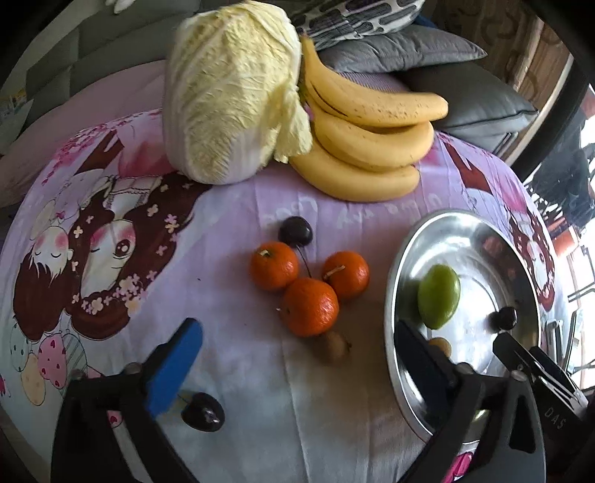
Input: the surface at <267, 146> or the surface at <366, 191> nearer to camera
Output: surface at <267, 146>
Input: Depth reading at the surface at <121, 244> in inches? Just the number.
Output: 7.0
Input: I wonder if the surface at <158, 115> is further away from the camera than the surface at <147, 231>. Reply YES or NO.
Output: YES
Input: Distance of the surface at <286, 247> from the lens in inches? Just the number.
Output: 6.6
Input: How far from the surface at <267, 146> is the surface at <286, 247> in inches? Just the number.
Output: 3.5
